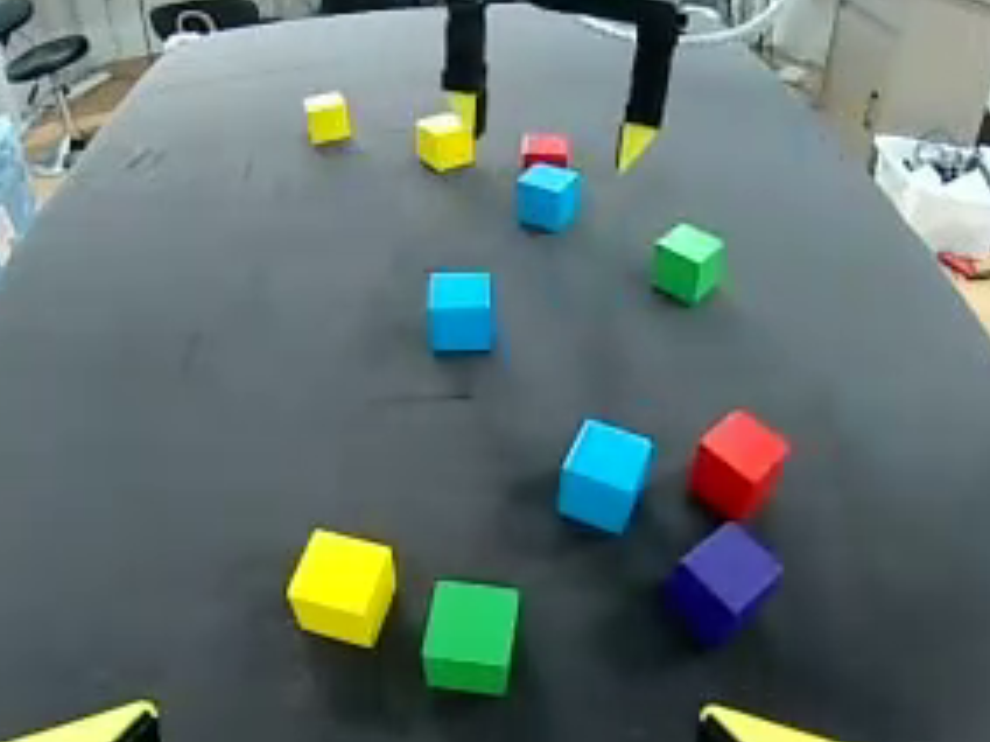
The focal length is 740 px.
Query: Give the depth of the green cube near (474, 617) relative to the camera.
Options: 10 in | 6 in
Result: 10 in
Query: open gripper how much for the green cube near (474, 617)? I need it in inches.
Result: 1 in
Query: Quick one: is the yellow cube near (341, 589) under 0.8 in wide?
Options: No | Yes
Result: No
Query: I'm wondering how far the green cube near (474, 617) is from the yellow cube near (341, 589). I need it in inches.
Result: 2 in
